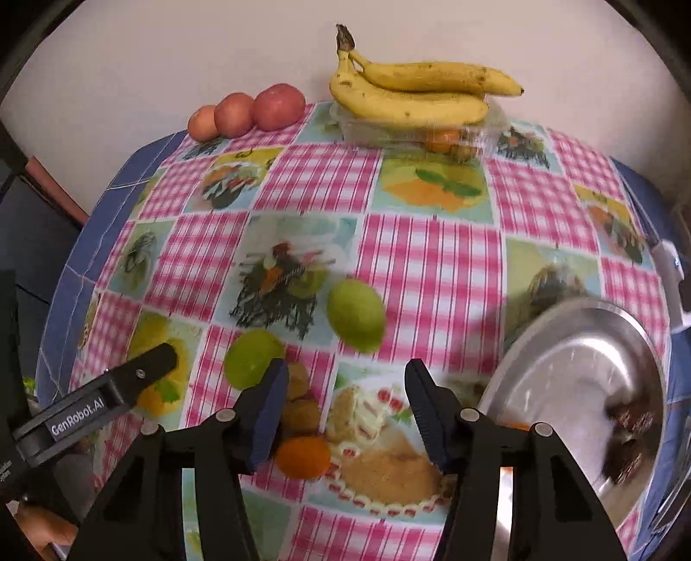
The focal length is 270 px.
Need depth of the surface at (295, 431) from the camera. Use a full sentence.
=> The camera is separated from the surface at (295, 431) by 6.4 inches.
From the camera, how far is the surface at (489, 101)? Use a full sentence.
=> The distance between the lens and the surface at (489, 101) is 8.3 inches.
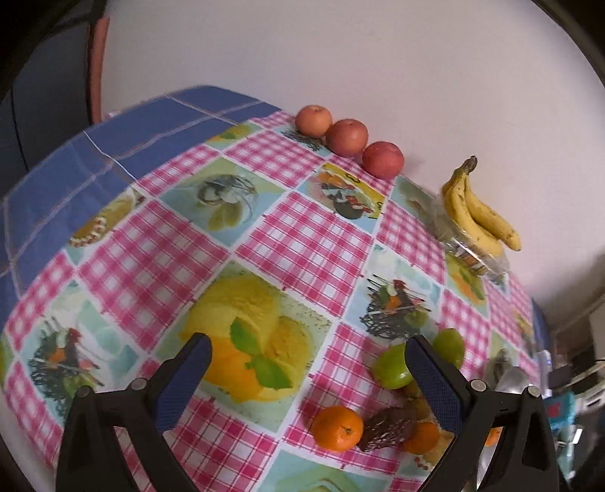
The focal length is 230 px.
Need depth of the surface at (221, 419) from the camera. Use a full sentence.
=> The camera is separated from the surface at (221, 419) by 5.5 inches.
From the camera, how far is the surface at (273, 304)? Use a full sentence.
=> The distance between the lens and the surface at (273, 304) is 8.2 inches.
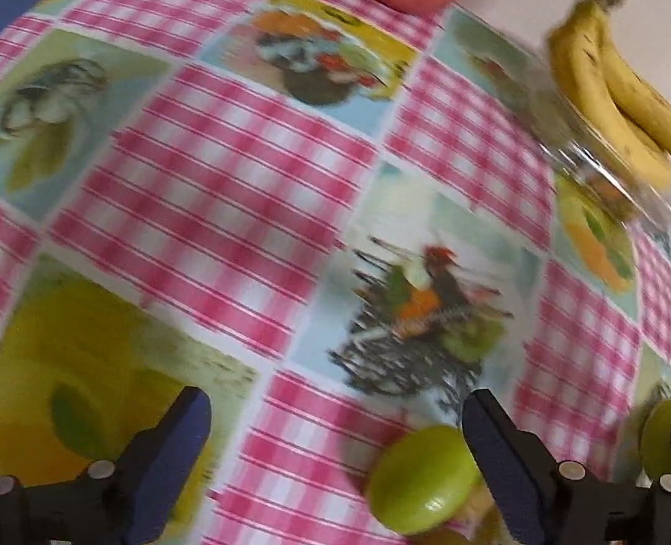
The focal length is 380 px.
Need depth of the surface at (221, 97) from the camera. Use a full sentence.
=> The camera is separated from the surface at (221, 97) by 7.3 inches.
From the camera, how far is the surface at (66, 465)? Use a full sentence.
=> The distance between the lens and the surface at (66, 465) is 4.5 inches.
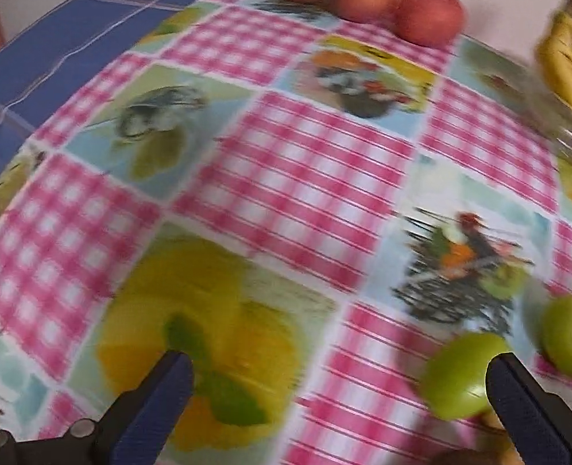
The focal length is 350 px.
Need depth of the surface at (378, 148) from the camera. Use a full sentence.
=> The camera is separated from the surface at (378, 148) by 9.4 inches.
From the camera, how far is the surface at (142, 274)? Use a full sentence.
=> The distance between the lens and the surface at (142, 274) is 7.5 inches.
